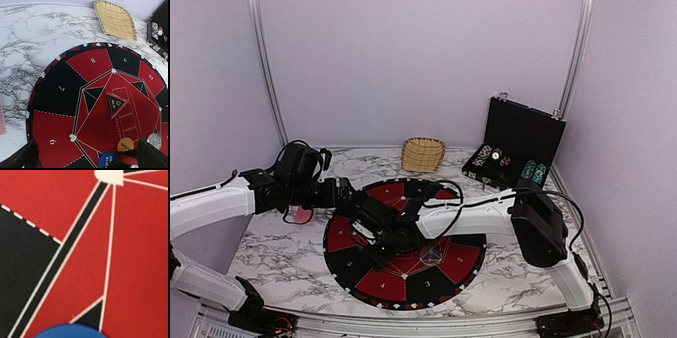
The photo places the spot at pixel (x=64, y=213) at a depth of 4 inches.
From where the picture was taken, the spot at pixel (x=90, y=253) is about 4 inches away.
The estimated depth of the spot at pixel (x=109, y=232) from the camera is 4 inches.
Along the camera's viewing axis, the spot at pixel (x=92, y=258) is 4 inches out.
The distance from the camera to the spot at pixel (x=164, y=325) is 4 inches.
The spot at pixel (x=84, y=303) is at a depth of 4 inches.
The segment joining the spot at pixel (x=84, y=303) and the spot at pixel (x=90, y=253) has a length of 1 inch.
